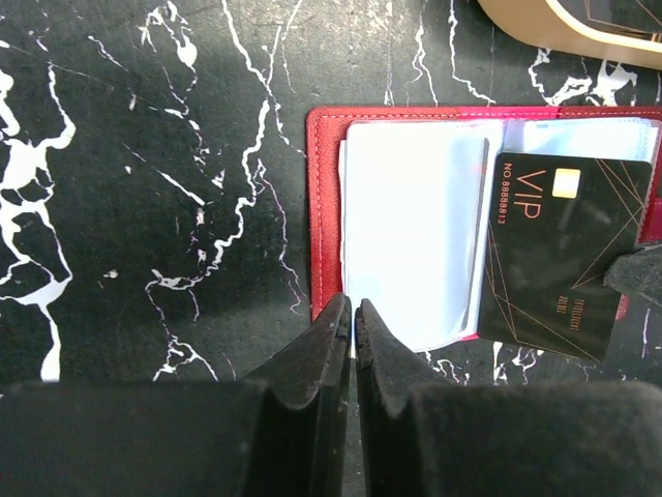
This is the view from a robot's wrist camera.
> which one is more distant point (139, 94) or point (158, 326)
point (158, 326)
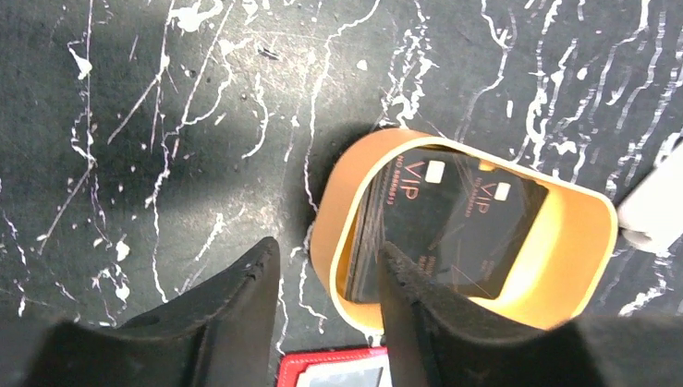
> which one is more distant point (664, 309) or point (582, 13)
point (664, 309)
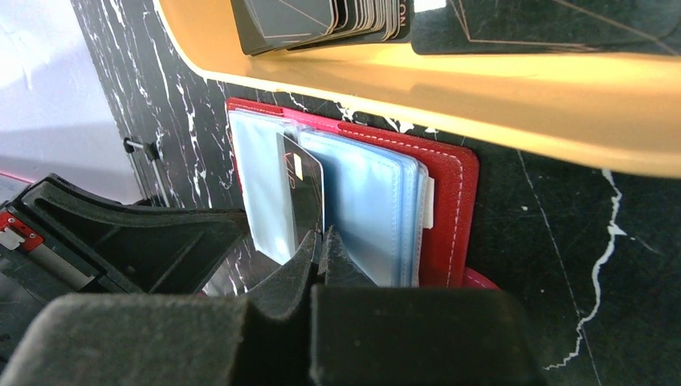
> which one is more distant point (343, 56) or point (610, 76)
point (343, 56)
